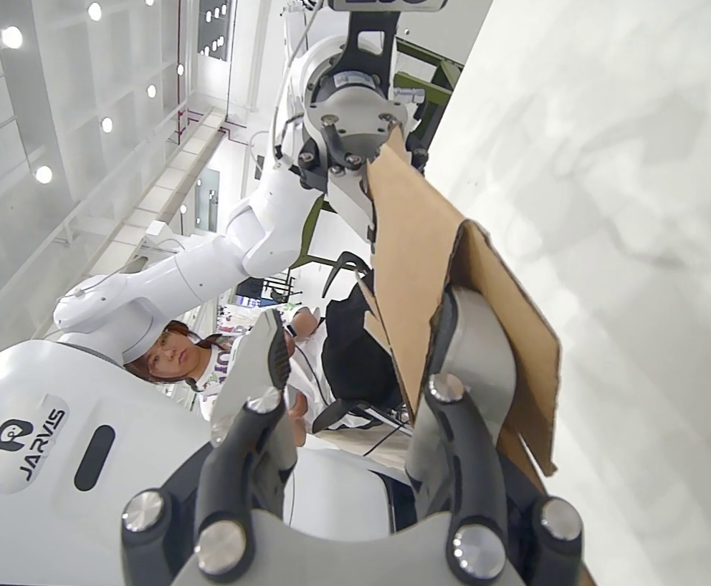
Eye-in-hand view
Query: Which object lies further away from the lens, the point at (23, 185) or the point at (125, 458)?
Result: point at (23, 185)
Query: distance from camera to the point at (114, 31), in centimeters? Number only.
Result: 477.5
Query: Is the separation between the point at (122, 112) and the camera under 1000 centimetres? (yes/no)
Result: Yes.
Query: Check whether the distance from the camera to the point at (363, 546) exceeds 4 centimetres. (yes/no)
Result: Yes.
Query: How far away from the viewer does the point at (123, 347) sit, in centimeters? Number only.
Result: 53.1
